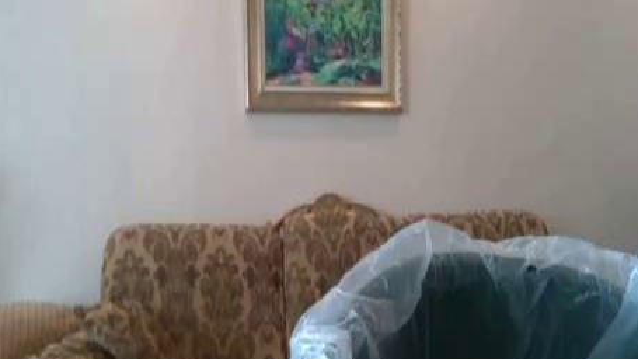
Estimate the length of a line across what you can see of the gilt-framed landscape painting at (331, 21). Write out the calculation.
Actual size ≈ 77.6 cm
Edges: (247, 21), (398, 21)
Apparent size = 398 − 247 = 151 px
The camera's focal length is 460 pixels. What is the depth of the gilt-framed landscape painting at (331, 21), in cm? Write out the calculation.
Depth = focal length × actual size ÷ apparent size = 460 × 77.6 ÷ 151 = 236.4 cm
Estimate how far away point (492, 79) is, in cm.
246.7
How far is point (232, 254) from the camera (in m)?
1.932
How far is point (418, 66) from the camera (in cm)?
239.8
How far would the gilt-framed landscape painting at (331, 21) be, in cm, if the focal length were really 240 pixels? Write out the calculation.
Depth = focal length × actual size ÷ apparent size = 240 × 77.6 ÷ 151 = 123.3 cm
